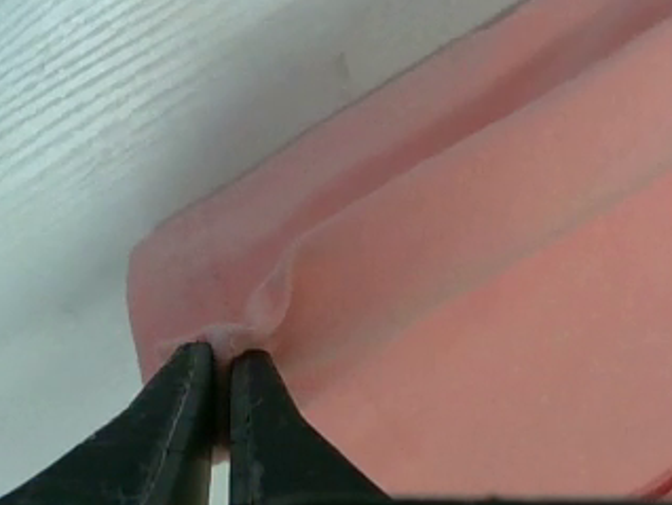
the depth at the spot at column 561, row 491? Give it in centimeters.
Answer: 26.3 centimeters
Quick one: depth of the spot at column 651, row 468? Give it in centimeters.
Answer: 26.7 centimeters
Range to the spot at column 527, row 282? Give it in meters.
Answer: 0.241 meters
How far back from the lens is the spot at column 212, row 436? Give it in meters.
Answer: 0.098 meters
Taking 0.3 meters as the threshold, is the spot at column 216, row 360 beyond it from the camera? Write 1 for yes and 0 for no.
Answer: 0
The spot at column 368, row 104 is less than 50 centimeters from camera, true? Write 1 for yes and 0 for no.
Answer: 1
